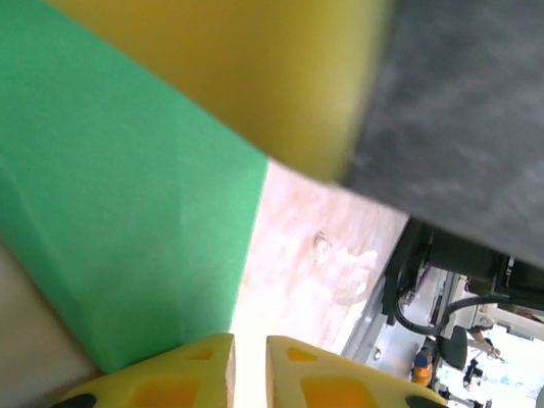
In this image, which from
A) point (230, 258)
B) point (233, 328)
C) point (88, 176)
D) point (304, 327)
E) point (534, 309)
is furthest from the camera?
point (534, 309)

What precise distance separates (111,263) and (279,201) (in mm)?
66

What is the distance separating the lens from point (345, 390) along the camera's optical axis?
7.2 centimetres

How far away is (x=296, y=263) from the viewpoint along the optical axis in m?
0.144

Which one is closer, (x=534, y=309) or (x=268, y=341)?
(x=268, y=341)

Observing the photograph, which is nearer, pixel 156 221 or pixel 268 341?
pixel 156 221

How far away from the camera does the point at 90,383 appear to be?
2.60 inches

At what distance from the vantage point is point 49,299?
0.193 feet

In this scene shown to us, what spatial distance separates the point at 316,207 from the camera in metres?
0.150

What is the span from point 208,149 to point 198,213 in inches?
0.47

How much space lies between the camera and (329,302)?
7.60 inches

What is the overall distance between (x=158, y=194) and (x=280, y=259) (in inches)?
2.92

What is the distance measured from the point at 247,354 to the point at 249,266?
0.106 feet

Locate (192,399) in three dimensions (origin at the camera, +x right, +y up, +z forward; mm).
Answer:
(-14, -34, 68)

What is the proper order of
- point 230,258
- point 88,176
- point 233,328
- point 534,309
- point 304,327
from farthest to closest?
point 534,309 > point 304,327 > point 233,328 > point 230,258 > point 88,176

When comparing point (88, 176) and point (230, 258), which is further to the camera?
point (230, 258)

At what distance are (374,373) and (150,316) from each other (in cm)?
4.2

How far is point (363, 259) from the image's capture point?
0.234 m

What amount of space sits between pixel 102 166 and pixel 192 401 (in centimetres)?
4.2

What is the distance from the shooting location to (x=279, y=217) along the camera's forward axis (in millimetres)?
124

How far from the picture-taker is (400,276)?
318 millimetres

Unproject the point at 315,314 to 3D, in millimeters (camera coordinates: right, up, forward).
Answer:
(19, -49, 178)

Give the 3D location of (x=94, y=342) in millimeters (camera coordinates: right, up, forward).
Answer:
(-30, -24, 66)
